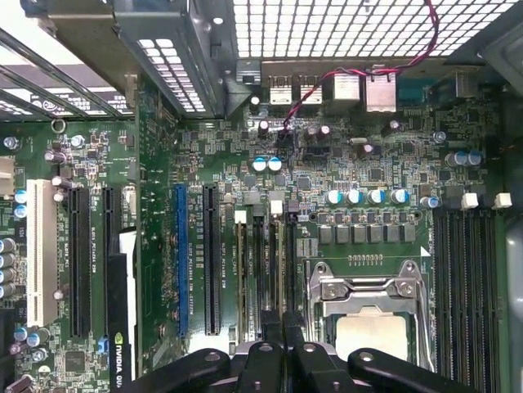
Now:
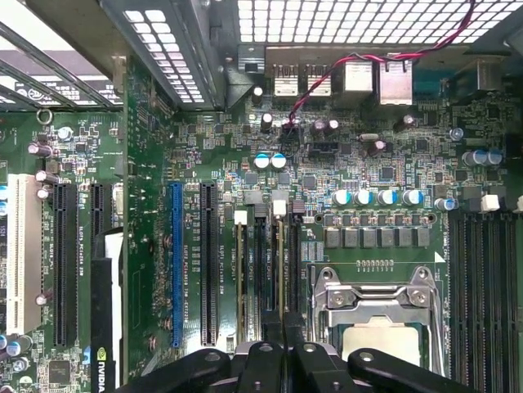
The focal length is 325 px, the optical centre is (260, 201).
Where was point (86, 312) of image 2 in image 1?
[98, 306]
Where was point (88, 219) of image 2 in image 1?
[100, 220]
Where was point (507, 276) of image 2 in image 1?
[488, 268]
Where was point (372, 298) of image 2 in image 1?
[363, 290]
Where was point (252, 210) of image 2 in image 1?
[250, 210]
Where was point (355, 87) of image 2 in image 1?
[343, 96]
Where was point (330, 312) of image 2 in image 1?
[324, 303]
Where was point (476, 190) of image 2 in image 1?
[458, 189]
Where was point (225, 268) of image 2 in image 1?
[227, 264]
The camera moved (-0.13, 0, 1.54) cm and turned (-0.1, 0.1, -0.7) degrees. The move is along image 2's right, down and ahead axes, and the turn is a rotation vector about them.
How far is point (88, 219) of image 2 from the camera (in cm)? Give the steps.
Same point in image 1: (100, 220)
Lens distortion: small
Without the rotation = (100, 220) rotated by (0.1, -0.1, 0.7) degrees = (99, 217)
Shift in x = 99 − 88 = 11 px
Pixels from centre = 99 − 260 = -161 px
Depth = (focal length × move right − pixels from centre × move ahead) ÷ shift = (325 × (-0.13) − (-161) × 1.54) ÷ 11 = (-42.25 − (-247.94)) ÷ 11 = 205.69 ÷ 11 = 18.7 cm
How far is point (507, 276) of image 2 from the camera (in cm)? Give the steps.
Same point in image 1: (488, 268)
Lens distortion: small
Without the rotation = (488, 268) rotated by (0.1, -0.1, 0.7) degrees = (486, 270)
Shift in x = 486 − 507 = -21 px
Pixels from centre = 486 − 260 = 226 px
Depth = (focal length × move right − pixels from centre × move ahead) ÷ shift = (325 × (-0.13) − 226 × 1.54) ÷ (-21) = (-42.25 − 348.04) ÷ (-21) = -390.29 ÷ (-21) = 18.6 cm
